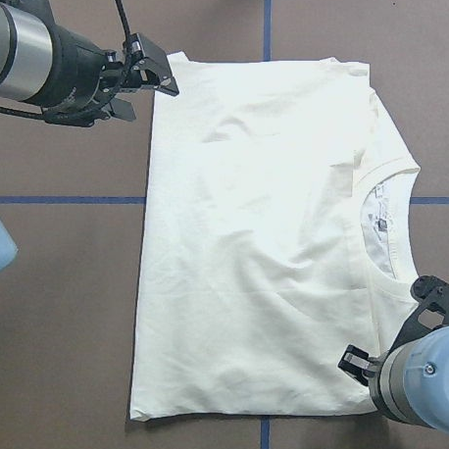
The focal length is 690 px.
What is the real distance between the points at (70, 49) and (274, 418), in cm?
44.6
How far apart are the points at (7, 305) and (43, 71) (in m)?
0.361
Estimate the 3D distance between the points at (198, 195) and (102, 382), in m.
0.261
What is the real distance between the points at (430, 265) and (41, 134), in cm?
54.8
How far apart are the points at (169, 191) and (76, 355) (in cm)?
23.6
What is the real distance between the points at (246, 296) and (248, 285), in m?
0.013
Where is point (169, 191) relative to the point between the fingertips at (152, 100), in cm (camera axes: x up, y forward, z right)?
-8.6, 11.9, -0.1
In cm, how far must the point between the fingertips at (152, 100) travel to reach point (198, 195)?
15.0
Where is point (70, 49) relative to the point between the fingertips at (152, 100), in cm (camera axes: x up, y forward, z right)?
0.4, -15.5, -4.3
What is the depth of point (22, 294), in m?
0.851
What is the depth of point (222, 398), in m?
0.794
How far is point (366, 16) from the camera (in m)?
1.009
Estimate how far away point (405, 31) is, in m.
0.995
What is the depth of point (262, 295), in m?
0.835
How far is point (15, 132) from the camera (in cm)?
93.4
